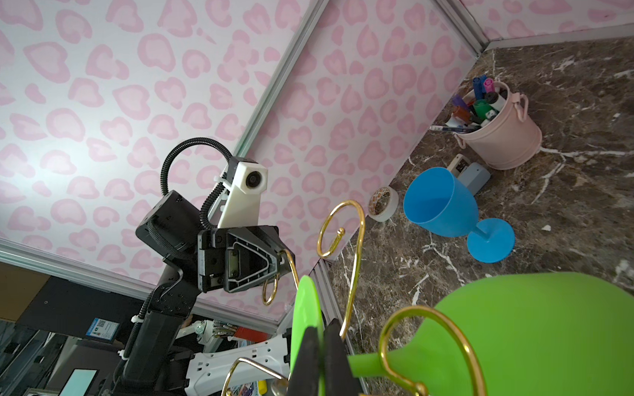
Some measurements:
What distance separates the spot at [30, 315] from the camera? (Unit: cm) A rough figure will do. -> 69 cm
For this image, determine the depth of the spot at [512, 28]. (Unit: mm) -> 558 mm
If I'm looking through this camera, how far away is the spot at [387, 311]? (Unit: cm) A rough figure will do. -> 54 cm
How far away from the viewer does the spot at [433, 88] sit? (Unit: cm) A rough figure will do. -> 70 cm
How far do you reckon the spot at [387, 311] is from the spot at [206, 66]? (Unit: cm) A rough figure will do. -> 64 cm
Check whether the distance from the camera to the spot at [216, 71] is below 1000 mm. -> yes
